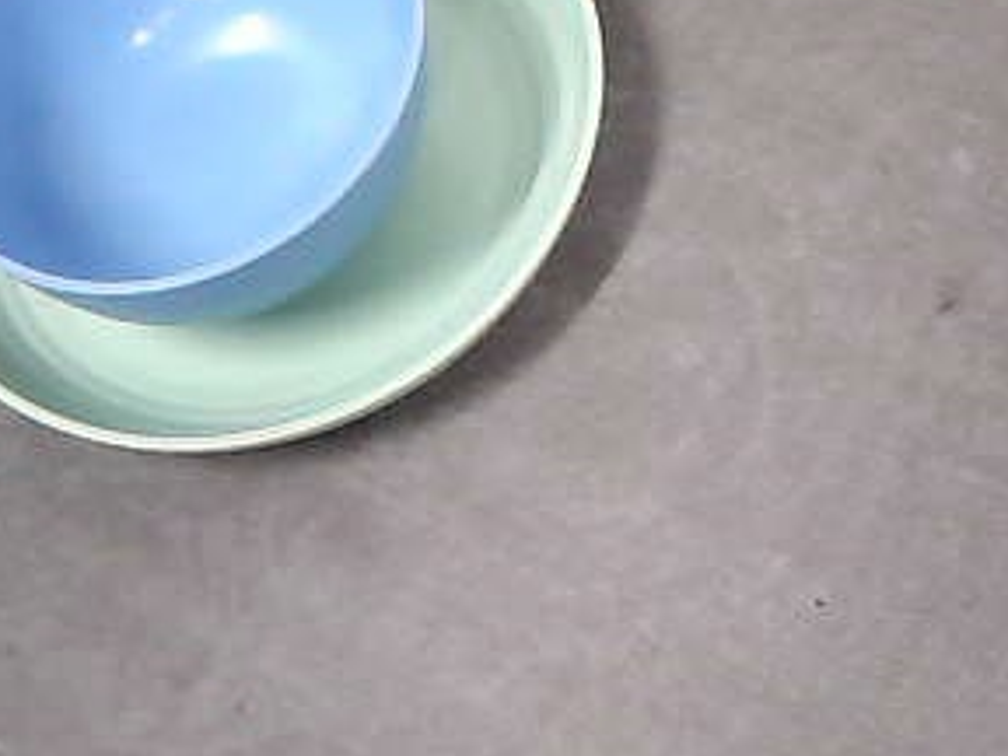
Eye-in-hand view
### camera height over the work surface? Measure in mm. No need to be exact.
359 mm.

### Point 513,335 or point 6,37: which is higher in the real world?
Point 6,37.

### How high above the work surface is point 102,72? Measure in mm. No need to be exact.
23 mm.

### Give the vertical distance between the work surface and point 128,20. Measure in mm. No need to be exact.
29 mm.

